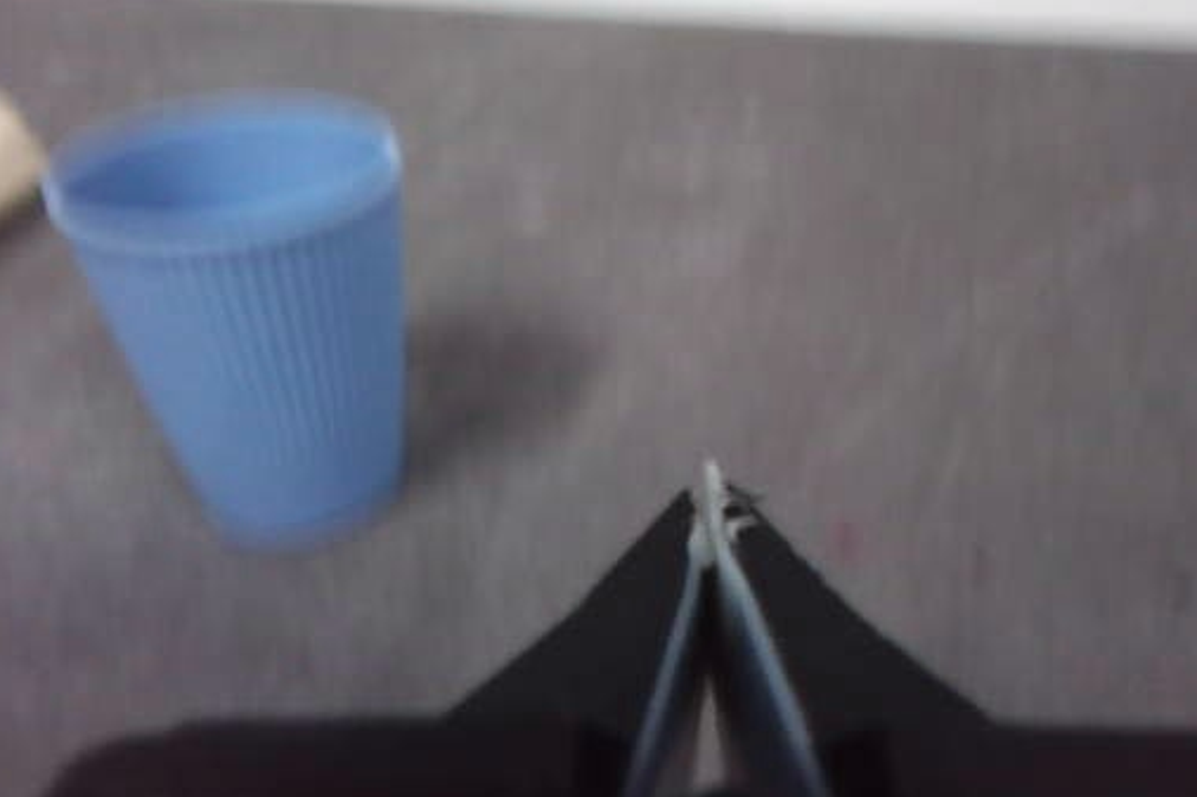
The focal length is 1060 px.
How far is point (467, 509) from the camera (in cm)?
31.4
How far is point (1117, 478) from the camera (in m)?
0.327
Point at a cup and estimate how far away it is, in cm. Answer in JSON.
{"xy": [296, 391], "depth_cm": 26.8}
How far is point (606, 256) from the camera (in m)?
0.447
